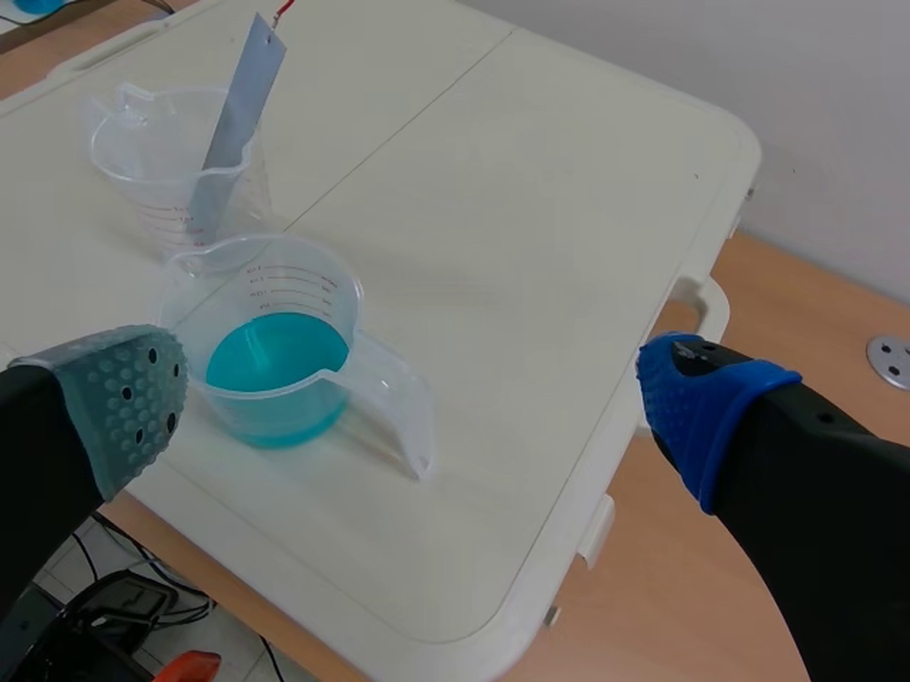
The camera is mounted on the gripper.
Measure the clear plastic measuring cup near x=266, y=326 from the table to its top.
0.085 meters
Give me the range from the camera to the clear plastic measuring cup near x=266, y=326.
0.322 meters
